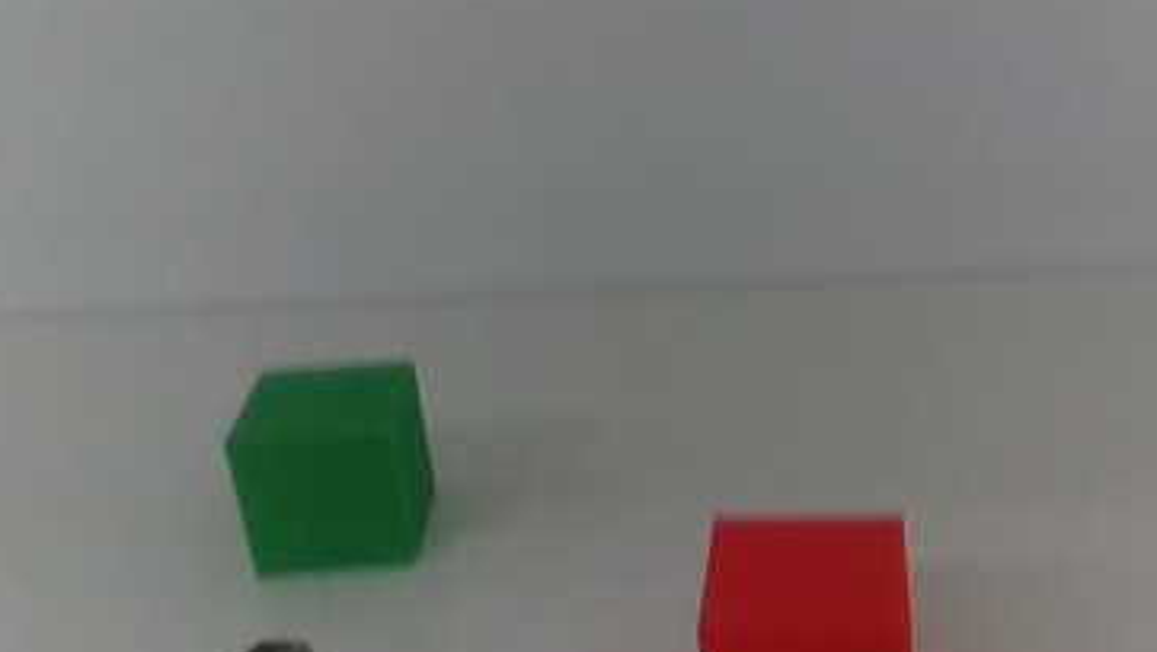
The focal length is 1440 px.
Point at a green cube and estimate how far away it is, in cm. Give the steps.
Pixel: (330, 465)
Opposite edges: (230, 475), (431, 458)
Size in the image = sqrt((431 - 230)**2 + (475 - 458)**2) = 202 px
Real size ~ 6.5 cm
Distance = focal length * real size / size in the image = 1440 * 6.5 / 202 = 46.3 cm
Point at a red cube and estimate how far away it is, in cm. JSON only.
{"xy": [807, 580], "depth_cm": 35.2}
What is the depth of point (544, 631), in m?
0.43
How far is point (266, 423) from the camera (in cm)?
45.4
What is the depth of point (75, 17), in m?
0.60
